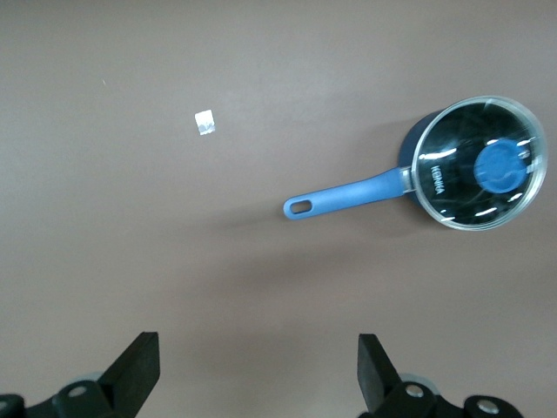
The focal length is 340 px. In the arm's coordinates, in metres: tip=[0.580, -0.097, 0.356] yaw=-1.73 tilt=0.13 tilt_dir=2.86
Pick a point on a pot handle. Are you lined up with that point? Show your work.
Pot handle: pixel (384, 186)
Where the gripper would land: (278, 201)
Gap right in the picture: about 0.139 m
Gap up in the picture: about 0.034 m
Picture right, in the arm's axes = (cos(yaw), sin(yaw)) = (cos(-1.73), sin(-1.73)) = (-0.159, -0.987)
Picture up, in the arm's axes = (-sin(yaw), cos(yaw)) = (0.987, -0.159)
Move = gap right * picture right + gap up * picture up = 0.139 * (-0.159, -0.987) + 0.034 * (0.987, -0.159) = (0.011, -0.143) m
Target = tip + move = (0.580, -0.097) + (0.011, -0.143) = (0.591, -0.240) m
Distance to move = sqrt(0.011^2 + (-0.143)^2) = 0.143 m
Lined up (within 0.02 m)? 0.143 >= 0.02, so no
